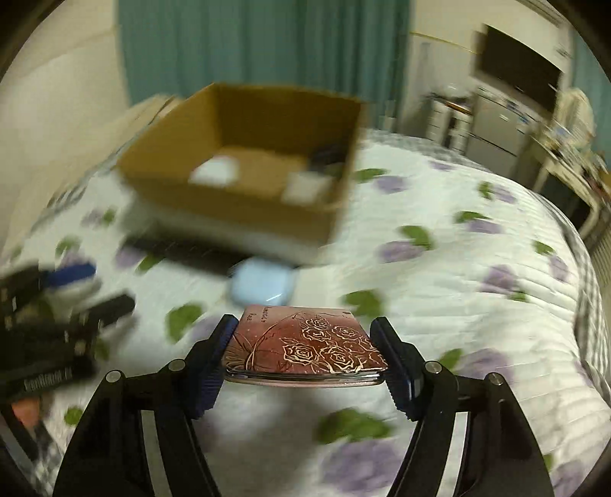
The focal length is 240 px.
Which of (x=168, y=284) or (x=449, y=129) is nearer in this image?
(x=168, y=284)

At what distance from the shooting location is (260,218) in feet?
0.582

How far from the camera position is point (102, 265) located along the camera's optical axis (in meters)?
0.194

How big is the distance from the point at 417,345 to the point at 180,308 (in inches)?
8.11

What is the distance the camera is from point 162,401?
1.98 inches

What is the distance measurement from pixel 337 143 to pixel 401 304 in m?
0.226

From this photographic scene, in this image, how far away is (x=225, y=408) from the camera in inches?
5.03

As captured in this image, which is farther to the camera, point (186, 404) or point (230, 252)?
point (230, 252)

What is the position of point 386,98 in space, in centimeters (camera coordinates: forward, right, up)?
(157.5, 68.2, 133.8)

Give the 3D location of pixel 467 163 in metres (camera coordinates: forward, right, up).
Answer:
(0.322, 0.289, 0.166)

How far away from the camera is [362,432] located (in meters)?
0.113

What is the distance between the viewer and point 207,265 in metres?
0.220

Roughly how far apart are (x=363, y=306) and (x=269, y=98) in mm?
277

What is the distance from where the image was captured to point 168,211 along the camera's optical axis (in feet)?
0.665

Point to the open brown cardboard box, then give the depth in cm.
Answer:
(244,207), 17.2 cm

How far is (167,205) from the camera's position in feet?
0.642

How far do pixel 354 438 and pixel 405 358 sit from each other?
0.082 meters

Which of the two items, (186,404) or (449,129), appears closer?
(186,404)
